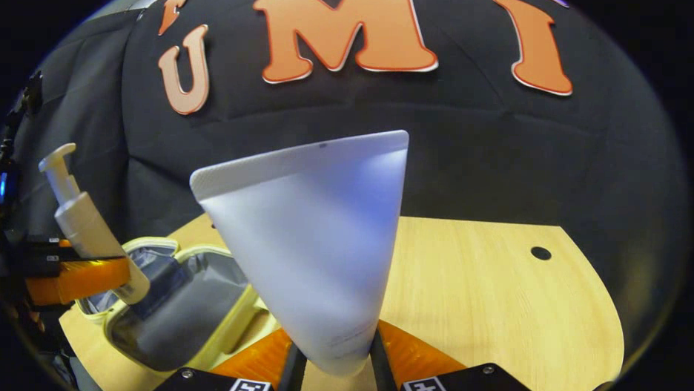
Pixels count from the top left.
Pick the nearer of the white squeeze tube at pixel (309, 240) and the spot at pixel (352, 359).
(A) the white squeeze tube at pixel (309, 240)
(B) the spot at pixel (352, 359)
=> A
Report the depth value at the spot at pixel (422, 210).
(A) 228.8 centimeters
(B) 112.5 centimeters
(C) 55.3 centimeters
=> C
depth check: the spot at pixel (520, 271) vs the spot at pixel (489, 172), which is farther
(A) the spot at pixel (520, 271)
(B) the spot at pixel (489, 172)
=> B
am i right that the spot at pixel (293, 321) is further from camera than the spot at pixel (422, 122)
(A) No
(B) Yes
=> A
